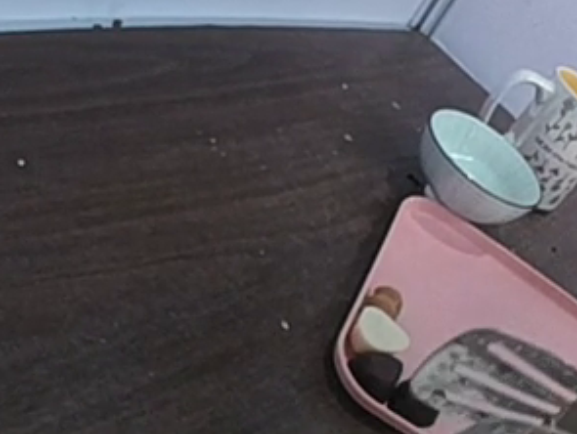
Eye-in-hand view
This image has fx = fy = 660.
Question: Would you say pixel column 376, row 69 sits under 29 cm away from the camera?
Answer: no

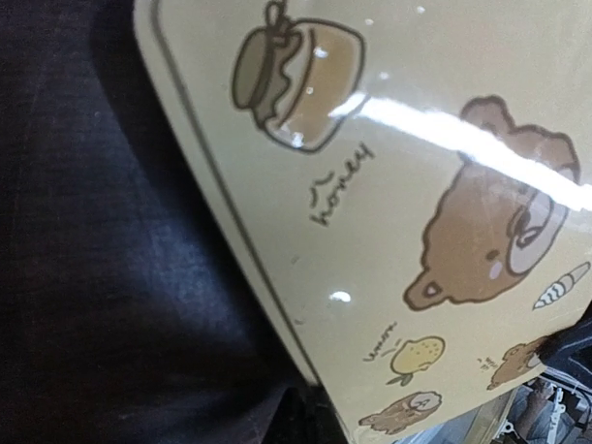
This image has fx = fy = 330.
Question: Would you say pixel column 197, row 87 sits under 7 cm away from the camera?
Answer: yes

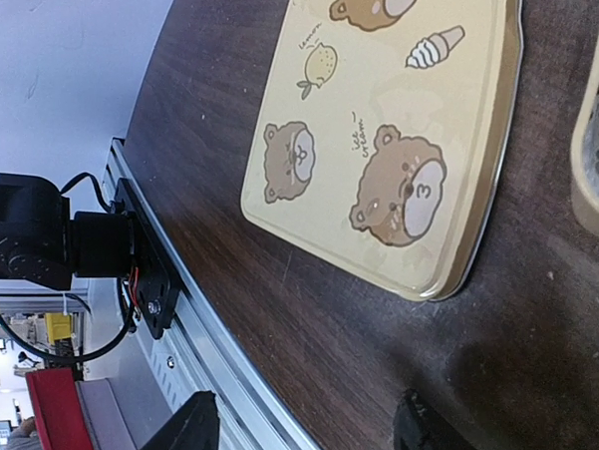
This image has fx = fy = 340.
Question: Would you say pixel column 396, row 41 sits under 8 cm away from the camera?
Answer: no

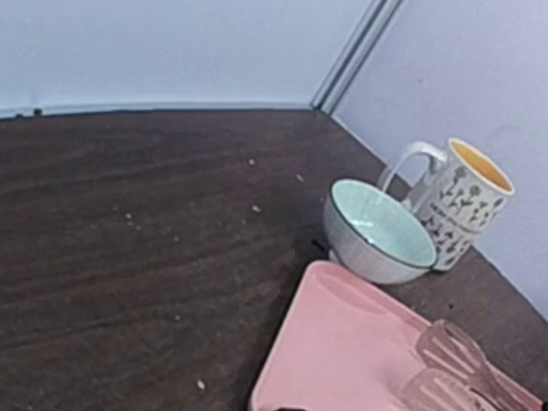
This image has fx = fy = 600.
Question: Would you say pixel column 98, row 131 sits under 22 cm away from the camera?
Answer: no

